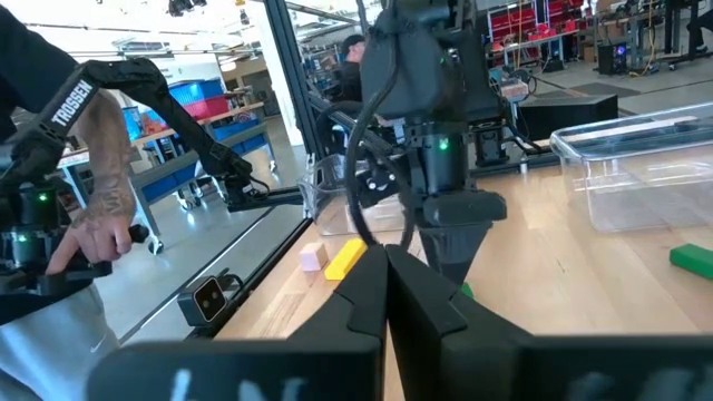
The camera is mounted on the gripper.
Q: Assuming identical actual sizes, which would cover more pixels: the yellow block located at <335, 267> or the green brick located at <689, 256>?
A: the green brick
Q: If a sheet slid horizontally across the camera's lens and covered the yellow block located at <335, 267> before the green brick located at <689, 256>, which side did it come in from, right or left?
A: left
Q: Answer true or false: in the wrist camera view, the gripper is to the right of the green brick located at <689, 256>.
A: false
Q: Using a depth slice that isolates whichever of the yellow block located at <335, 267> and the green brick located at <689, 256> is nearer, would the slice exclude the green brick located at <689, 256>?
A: no
